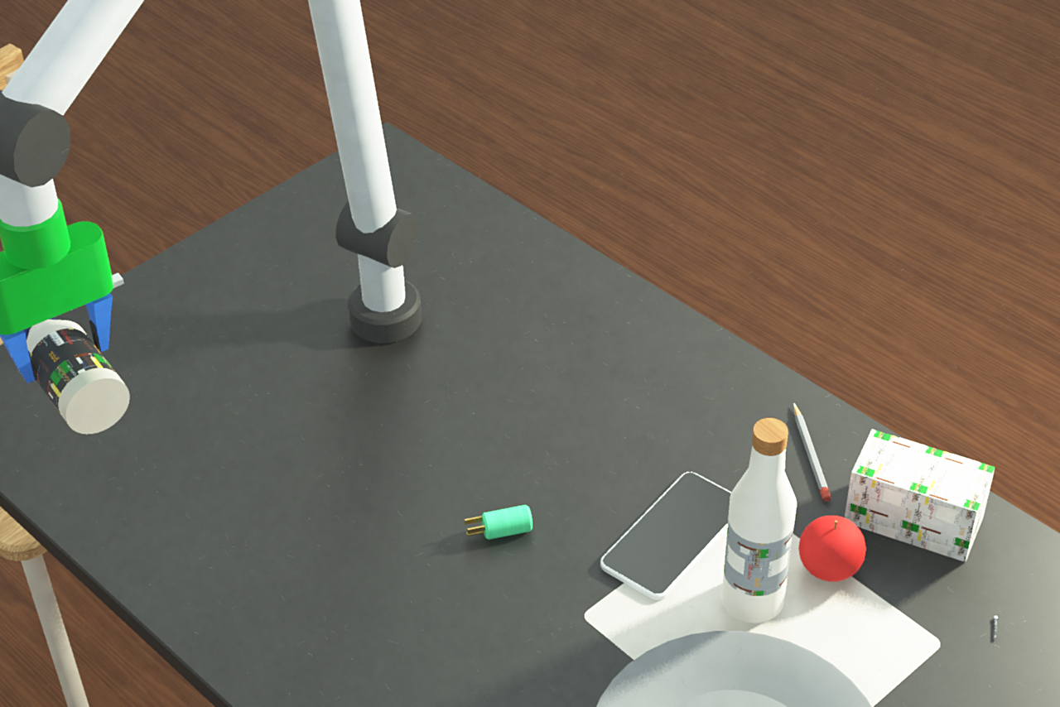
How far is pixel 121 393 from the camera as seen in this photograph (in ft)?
4.98

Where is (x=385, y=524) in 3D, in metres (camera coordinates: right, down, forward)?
(-0.145, 0.171, 1.813)

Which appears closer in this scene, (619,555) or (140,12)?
(619,555)

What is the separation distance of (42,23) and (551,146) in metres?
1.24

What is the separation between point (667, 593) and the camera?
173.8 cm

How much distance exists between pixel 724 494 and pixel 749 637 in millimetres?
188

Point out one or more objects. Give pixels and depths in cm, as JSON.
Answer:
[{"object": "box", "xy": [918, 494], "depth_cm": 173.4}, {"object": "bottle", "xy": [76, 376], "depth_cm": 149.7}]

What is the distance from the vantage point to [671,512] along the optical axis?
180.8 centimetres

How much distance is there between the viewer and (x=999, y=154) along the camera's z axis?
12.018 ft

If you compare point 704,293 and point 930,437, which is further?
point 704,293

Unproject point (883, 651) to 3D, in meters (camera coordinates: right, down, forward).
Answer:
(0.330, 0.279, 1.688)

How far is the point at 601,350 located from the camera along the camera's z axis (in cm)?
199.3

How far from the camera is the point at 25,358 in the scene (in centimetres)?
151.0

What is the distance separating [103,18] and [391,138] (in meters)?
0.89

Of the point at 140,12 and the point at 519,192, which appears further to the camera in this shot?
the point at 140,12

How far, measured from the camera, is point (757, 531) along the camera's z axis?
5.335ft

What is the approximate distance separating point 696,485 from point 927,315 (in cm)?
159.5

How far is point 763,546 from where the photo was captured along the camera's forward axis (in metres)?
1.64
